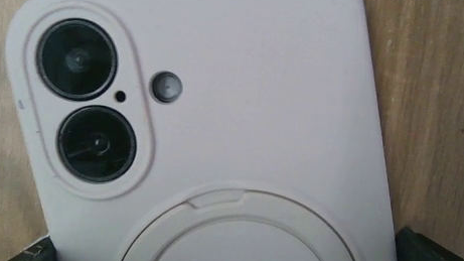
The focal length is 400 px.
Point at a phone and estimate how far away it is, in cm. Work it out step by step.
Pixel: (196, 99)
Edges: (39, 193), (382, 148)
Span in pixels = √((382 - 39)² + (193 - 148)²) = 346 px
Actual span ≈ 7.4 cm
Distance = focal length × actual span / span in pixels = 400 × 7.4 / 346 = 8.6 cm
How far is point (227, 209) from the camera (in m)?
0.081
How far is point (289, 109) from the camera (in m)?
0.082
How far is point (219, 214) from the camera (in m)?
0.081
